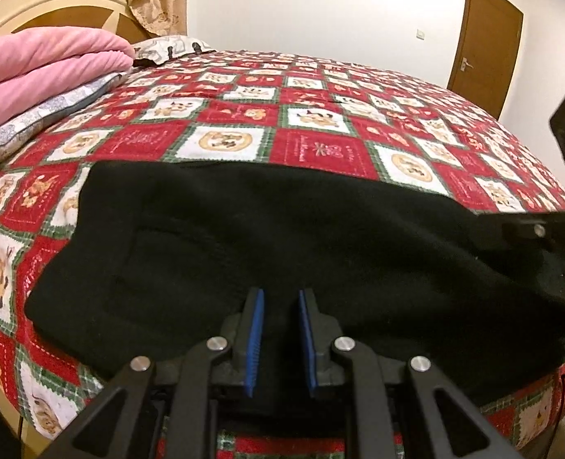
Q1. Quick one: depth of the spot at pixel column 347, row 273 in centimeters? Return JSON.
A1. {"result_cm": 12.5}

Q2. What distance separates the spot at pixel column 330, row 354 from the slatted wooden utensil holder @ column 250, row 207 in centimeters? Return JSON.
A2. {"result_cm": null}

Q3. Point to a red checked bedspread, then give the depth in centimeters. Return JSON.
A3. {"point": [327, 108], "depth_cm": 34.8}

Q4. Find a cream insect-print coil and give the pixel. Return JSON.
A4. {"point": null}

Q5. Is the spot at pixel column 81, row 107 set back farther from the camera than the spot at pixel column 100, row 341? Return JSON.
A5. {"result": true}

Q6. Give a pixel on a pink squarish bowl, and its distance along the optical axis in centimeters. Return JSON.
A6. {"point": null, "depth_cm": null}

